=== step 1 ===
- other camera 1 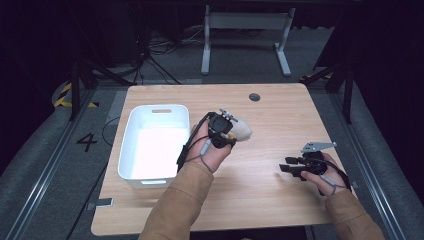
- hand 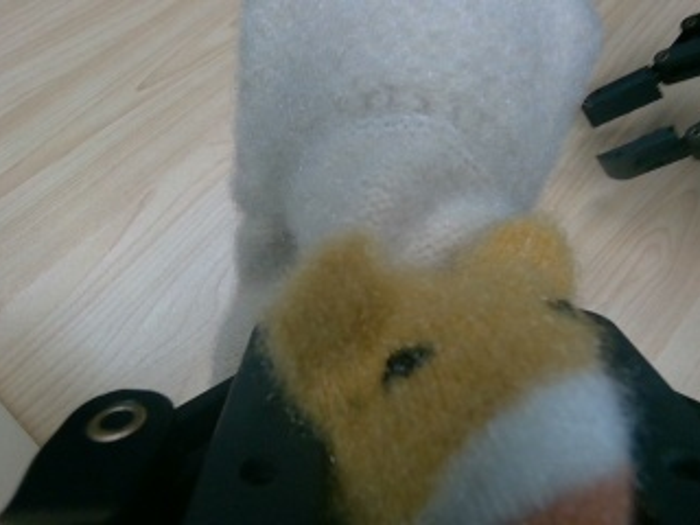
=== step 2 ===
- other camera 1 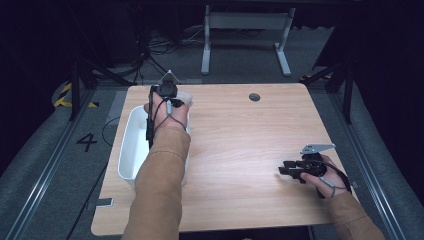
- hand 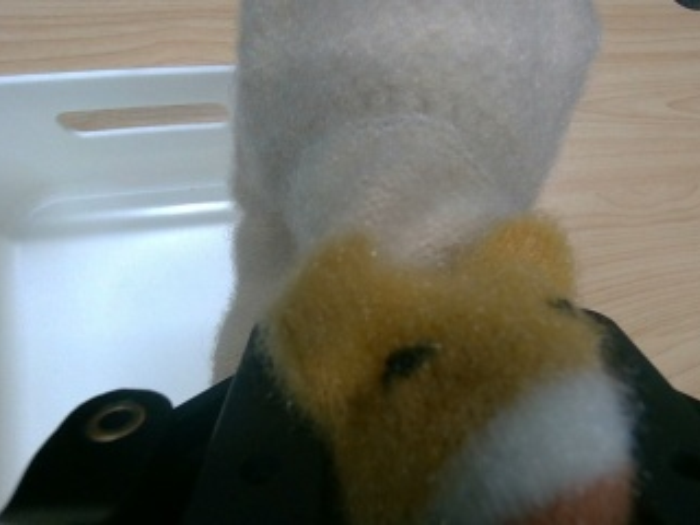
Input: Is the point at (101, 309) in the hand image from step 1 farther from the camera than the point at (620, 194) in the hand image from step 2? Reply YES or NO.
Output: NO
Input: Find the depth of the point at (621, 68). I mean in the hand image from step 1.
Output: approximately 325 millimeters
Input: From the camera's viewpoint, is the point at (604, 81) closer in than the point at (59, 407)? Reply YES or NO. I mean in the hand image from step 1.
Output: NO
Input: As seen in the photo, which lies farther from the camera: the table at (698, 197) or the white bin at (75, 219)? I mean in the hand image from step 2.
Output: the table
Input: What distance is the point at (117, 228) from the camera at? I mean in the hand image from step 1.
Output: approximately 273 millimeters
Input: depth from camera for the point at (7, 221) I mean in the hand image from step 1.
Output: approximately 273 millimeters
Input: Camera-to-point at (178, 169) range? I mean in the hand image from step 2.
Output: approximately 260 millimeters
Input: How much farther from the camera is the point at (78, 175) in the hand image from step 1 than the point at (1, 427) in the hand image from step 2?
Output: 45 millimeters
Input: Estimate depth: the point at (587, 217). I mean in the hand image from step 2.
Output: approximately 301 millimeters
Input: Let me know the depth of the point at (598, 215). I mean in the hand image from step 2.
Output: approximately 302 millimeters
